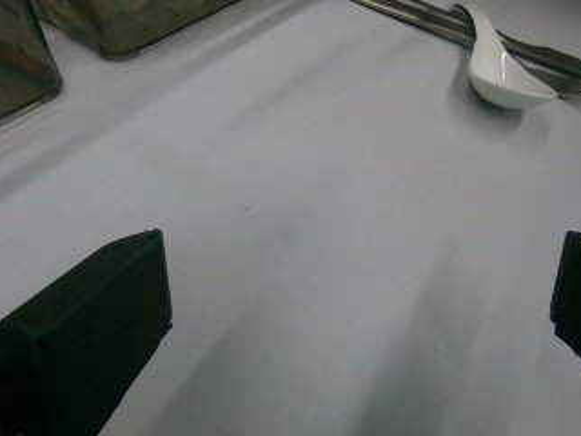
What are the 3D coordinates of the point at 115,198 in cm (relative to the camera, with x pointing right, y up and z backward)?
(-6.3, 0.7, -14.7)

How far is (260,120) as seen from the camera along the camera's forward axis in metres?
0.179

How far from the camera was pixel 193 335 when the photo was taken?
12.0 centimetres

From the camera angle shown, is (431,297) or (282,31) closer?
(431,297)

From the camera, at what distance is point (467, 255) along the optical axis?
14.5cm

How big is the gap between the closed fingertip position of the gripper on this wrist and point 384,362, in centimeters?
3.8

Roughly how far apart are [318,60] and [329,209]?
102 millimetres

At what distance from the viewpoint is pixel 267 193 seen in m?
0.154

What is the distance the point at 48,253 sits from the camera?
0.132 m

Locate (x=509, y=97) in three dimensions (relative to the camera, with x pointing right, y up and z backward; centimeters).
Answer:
(10.5, 5.8, -18.1)

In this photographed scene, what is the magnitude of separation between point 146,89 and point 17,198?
72mm

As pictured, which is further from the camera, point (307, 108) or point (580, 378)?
point (307, 108)

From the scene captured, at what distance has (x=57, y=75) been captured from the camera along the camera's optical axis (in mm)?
175

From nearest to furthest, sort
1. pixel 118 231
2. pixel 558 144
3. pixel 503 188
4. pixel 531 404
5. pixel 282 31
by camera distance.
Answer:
pixel 531 404
pixel 118 231
pixel 503 188
pixel 558 144
pixel 282 31

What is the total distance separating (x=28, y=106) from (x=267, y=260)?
120 millimetres

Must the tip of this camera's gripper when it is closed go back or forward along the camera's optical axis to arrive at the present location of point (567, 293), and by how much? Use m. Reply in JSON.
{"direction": "back", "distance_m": 0.040}

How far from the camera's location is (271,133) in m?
0.175

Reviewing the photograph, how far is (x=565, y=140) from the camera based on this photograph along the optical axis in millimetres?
192

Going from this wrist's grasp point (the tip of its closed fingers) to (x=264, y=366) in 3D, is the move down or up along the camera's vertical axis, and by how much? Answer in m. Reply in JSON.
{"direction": "down", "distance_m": 0.036}

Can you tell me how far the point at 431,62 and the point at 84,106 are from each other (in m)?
0.181

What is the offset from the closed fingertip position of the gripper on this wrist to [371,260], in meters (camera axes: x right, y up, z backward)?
(0.010, -0.008, -0.028)

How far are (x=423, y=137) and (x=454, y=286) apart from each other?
0.258 feet

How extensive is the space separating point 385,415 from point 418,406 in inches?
0.41

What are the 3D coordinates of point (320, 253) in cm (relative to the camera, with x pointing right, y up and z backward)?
(1.1, -1.3, -14.0)

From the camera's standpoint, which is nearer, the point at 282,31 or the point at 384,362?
the point at 384,362

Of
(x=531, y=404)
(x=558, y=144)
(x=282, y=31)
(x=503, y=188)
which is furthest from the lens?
(x=282, y=31)

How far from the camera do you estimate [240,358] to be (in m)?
0.117
